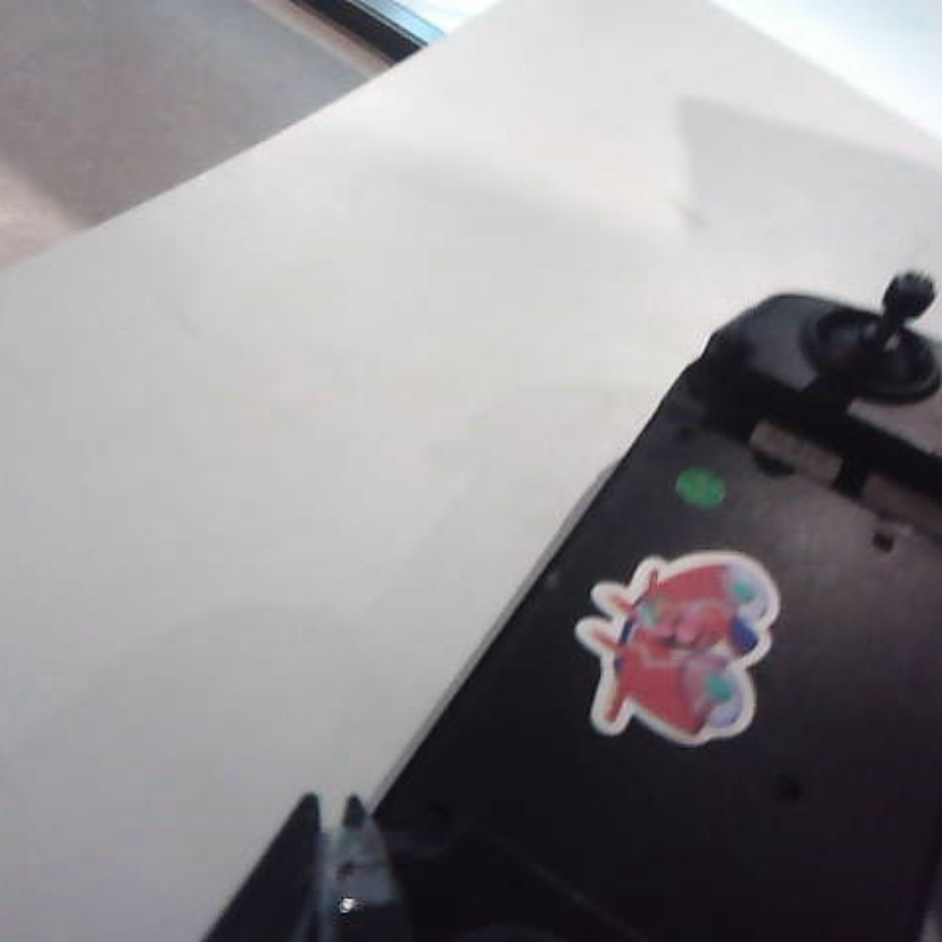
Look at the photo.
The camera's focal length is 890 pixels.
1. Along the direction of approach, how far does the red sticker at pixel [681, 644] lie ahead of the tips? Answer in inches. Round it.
approx. 3 in
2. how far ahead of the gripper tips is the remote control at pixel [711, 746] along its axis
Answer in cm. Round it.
approx. 5 cm
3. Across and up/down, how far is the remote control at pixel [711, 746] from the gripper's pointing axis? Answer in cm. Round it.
right by 6 cm, then down by 4 cm
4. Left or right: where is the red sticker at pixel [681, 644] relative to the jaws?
right
